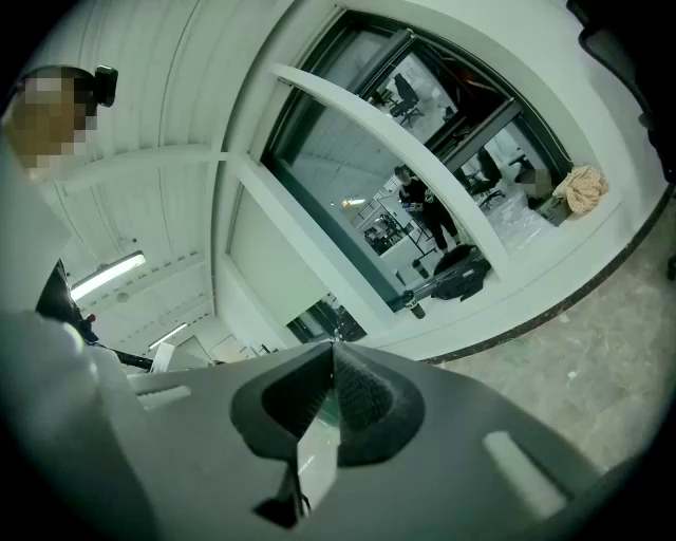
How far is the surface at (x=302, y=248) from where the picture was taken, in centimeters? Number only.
114.3
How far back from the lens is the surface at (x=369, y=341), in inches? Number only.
44.8
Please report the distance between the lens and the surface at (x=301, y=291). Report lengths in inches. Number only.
61.6
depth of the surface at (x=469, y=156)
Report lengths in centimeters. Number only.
60.7
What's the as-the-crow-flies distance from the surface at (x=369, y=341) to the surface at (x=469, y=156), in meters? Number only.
1.369
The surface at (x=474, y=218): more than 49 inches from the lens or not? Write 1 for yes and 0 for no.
0
